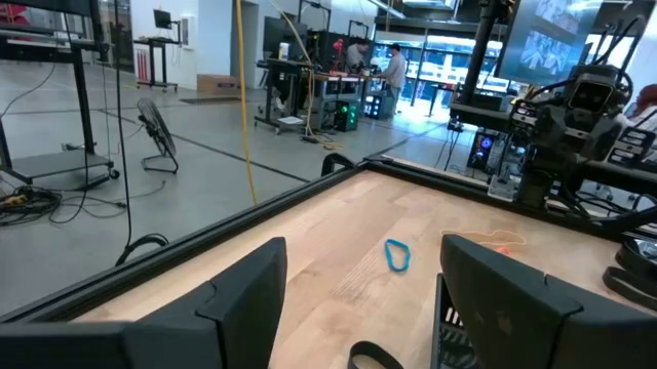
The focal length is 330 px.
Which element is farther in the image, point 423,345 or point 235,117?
point 235,117

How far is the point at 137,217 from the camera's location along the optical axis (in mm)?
2028

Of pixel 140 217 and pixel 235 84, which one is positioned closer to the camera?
pixel 140 217

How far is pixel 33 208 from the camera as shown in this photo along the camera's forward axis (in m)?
1.932

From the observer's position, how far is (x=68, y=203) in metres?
2.063

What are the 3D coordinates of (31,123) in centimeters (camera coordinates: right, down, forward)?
(-295.2, -63.7, 323.9)

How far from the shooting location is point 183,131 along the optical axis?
12.765ft

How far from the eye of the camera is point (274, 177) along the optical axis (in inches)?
117.98

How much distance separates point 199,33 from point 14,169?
4047mm

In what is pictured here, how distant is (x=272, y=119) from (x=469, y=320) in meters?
4.860

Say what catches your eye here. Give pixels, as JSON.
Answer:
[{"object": "blue band", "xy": [396, 255]}]

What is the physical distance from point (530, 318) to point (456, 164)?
4145mm

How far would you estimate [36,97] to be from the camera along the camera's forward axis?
374.5 centimetres

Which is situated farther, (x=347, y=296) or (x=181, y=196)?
(x=181, y=196)

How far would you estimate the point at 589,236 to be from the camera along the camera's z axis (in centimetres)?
59.8

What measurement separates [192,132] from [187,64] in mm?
2230

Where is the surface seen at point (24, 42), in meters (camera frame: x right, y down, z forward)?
(-1.893, -0.899, 2.034)

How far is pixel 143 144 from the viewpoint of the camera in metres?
3.323
